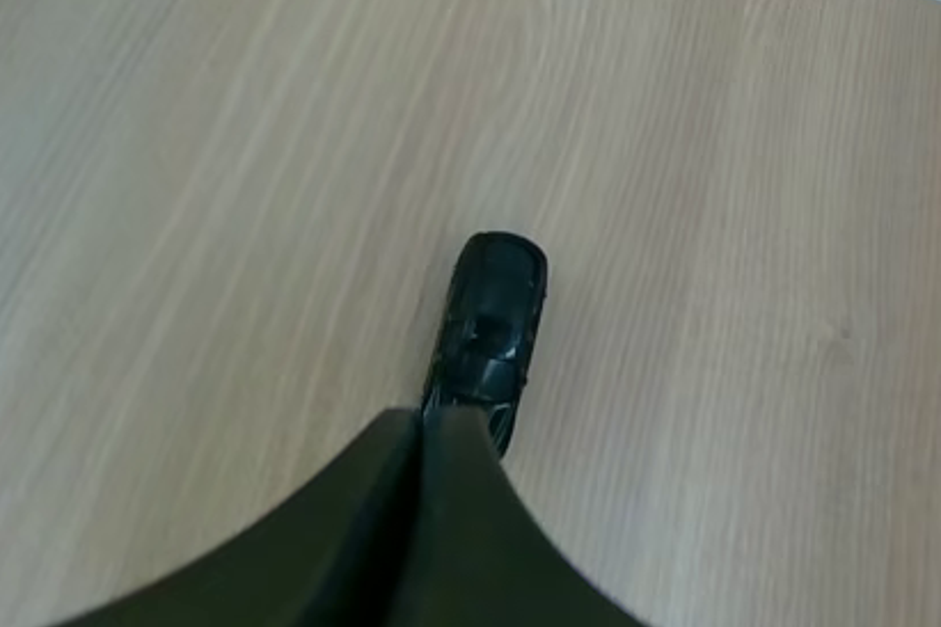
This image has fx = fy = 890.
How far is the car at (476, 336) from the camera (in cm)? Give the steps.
True span ≈ 2.7 cm
Endpoints: (441, 328), (532, 350)
Apparent span = √((532 - 441)² + (350 - 328)²) = 94 px
Depth = focal length · true span / apparent span = 890 · 2.7 / 94 = 25.6 cm
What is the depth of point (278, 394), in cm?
25.0
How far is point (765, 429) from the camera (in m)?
0.29
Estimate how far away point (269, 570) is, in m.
0.07
